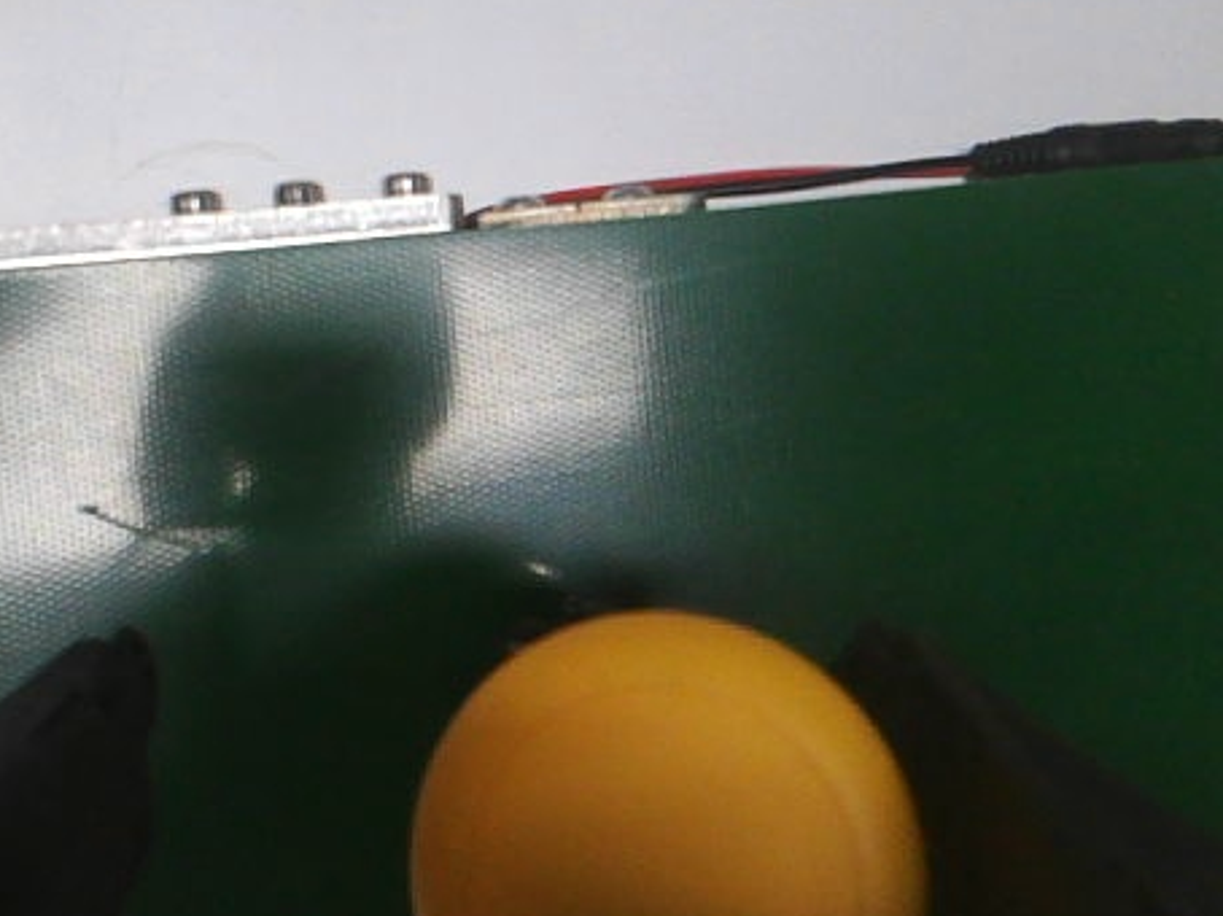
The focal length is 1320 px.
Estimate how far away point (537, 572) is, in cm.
17.4
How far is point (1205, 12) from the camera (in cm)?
26.2
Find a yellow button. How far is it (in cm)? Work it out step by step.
Location: (669, 847)
Edges: (413, 870), (925, 870)
Apparent size = 925 - 413 = 512 px
Real size ~ 3.8 cm
Depth = focal length * real size / apparent size = 1320 * 3.8 / 512 = 9.8 cm
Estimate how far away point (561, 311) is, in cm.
17.5
